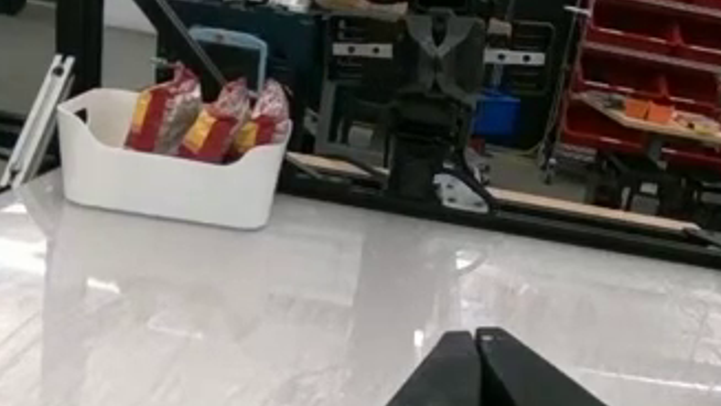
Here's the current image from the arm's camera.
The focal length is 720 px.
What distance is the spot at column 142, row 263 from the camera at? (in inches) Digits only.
21.2

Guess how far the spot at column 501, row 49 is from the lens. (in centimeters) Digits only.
59.9

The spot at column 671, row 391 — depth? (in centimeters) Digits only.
47.5

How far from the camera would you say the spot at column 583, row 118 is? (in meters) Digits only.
3.579

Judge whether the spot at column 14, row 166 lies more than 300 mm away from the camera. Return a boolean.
True

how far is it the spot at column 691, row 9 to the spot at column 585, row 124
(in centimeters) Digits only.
113.5

